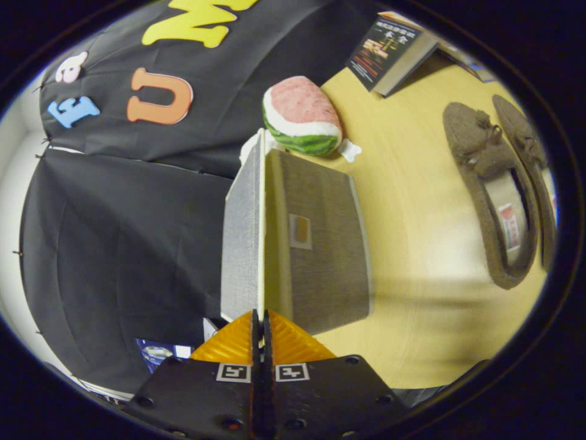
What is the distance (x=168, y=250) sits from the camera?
2.838 feet

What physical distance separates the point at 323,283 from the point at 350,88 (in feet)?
1.647

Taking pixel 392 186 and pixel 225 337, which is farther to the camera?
pixel 392 186

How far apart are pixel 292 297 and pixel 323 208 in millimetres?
136

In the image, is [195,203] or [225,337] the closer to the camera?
[225,337]

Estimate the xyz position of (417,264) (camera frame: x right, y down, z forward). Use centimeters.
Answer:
(17.4, 6.7, 22.4)

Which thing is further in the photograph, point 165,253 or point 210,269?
point 210,269

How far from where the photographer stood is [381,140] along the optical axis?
0.306 metres

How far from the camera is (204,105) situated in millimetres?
590

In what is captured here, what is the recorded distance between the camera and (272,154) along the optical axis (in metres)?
0.236

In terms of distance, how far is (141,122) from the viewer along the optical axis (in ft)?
1.883

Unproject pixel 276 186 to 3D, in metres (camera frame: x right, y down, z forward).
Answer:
(-0.018, -0.043, 0.219)

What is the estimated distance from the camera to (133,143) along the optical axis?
26.48 inches

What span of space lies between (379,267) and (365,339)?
0.143 metres

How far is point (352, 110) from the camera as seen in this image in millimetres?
368

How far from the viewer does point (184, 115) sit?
24.35 inches

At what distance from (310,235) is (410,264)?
0.155m

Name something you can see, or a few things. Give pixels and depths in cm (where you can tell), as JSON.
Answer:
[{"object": "wooden table", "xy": [420, 244], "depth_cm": 22.7}, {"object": "grey fabric storage box", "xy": [320, 244], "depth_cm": 22.7}, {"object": "watermelon-shaped plush", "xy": [302, 116], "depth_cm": 31.9}, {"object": "black cloth wall", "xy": [115, 244], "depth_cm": 69.2}, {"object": "dark book", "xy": [390, 51]}]
